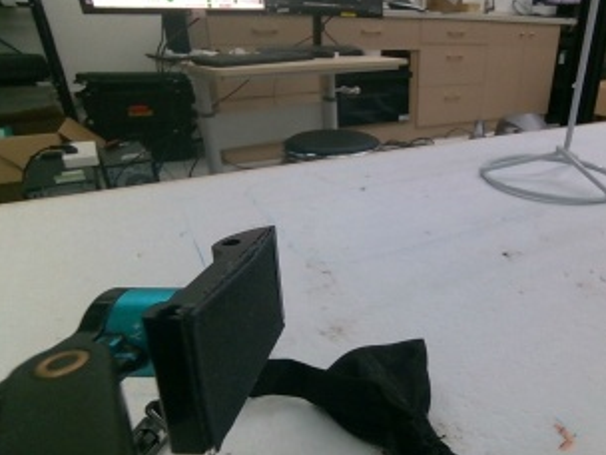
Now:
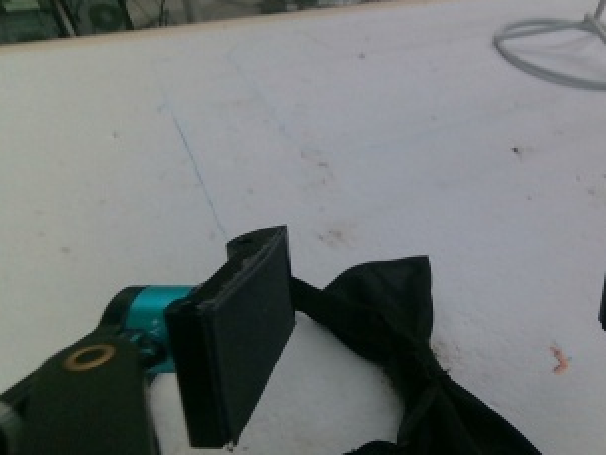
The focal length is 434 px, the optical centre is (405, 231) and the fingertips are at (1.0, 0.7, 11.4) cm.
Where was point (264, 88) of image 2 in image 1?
[275, 216]
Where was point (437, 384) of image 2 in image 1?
[435, 452]
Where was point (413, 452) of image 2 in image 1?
out of view
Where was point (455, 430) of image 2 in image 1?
out of view
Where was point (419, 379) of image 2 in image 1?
[416, 449]
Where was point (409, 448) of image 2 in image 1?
out of view
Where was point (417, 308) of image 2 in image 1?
[414, 382]
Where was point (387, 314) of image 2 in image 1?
[384, 387]
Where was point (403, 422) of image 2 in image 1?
out of view
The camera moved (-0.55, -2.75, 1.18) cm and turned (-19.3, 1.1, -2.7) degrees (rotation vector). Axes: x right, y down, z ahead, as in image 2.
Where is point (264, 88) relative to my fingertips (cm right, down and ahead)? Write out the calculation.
Same point in image 1: (275, 216)
Lens distortion: small
With the camera's turn undone = (275, 216) rotated by (19.3, -1.1, 2.7) degrees = (260, 54)
Parallax in y = 54 - 88 = -34 px
Pixels from centre = 54 - 231 = -177 px
Depth = (focal length * move down - pixels from centre * move ahead) / parallax = (434 * (-2.75) - (-177) * 1.18) / (-34) = (-1193.5 - (-208.86)) / (-34) = -984.64 / (-34) = 29.0 cm
Right of the camera = (x - centre x) * depth / focal length = (264 - 405) * 29.0 / 434 = -9.4 cm
Down from the camera = (y - centre y) * depth / focal length = (88 - 231) * 29.0 / 434 = -9.6 cm
Offset = (right, down, depth) - fingertips = (-9.4, -9.6, 29.0) - (1.0, 0.7, 11.4) = (-10.4, -10.3, 17.6) cm
Between the fingers? no
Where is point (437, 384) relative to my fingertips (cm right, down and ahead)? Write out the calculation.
Same point in image 1: (435, 452)
Lens distortion: small
With the camera's turn undone = (435, 452) rotated by (19.3, -1.1, 2.7) degrees = (418, 290)
Parallax in y = 290 - 384 = -94 px
Pixels from centre = 290 - 231 = 59 px
Depth = (focal length * move down - pixels from centre * move ahead) / parallax = (434 * (-2.75) - 59 * 1.18) / (-94) = (-1193.5 - 69.62) / (-94) = -1263.12 / (-94) = 13.4 cm
Right of the camera = (x - centre x) * depth / focal length = (437 - 405) * 13.4 / 434 = 1.0 cm
Down from the camera = (y - centre y) * depth / focal length = (384 - 231) * 13.4 / 434 = 4.7 cm
Offset = (right, down, depth) - fingertips = (1.0, 4.7, 13.4) - (1.0, 0.7, 11.4) = (0.0, 4.0, 2.0) cm
Between the fingers? no
